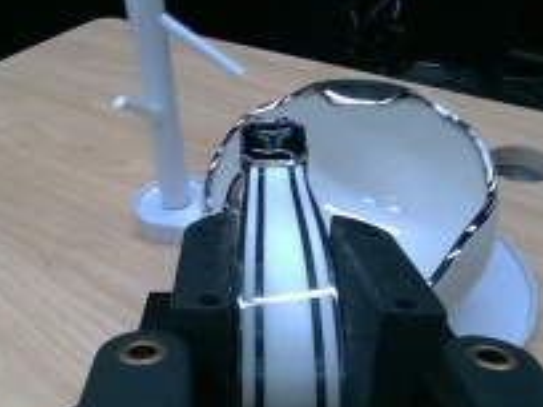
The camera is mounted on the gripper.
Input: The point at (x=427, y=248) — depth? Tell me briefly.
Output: From the viewpoint of this photo, the point at (x=427, y=248) is 0.298 m away.
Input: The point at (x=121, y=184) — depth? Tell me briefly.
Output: From the viewpoint of this photo, the point at (x=121, y=184) is 0.437 m away.
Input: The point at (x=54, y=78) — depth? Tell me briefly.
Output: From the viewpoint of this photo, the point at (x=54, y=78) is 0.606 m away.
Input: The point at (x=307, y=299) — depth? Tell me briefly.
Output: From the viewpoint of this photo, the point at (x=307, y=299) is 0.093 m away.
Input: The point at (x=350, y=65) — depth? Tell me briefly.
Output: From the viewpoint of this photo, the point at (x=350, y=65) is 1.811 m away.
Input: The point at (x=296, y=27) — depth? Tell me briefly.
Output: From the viewpoint of this photo, the point at (x=296, y=27) is 1.568 m away.
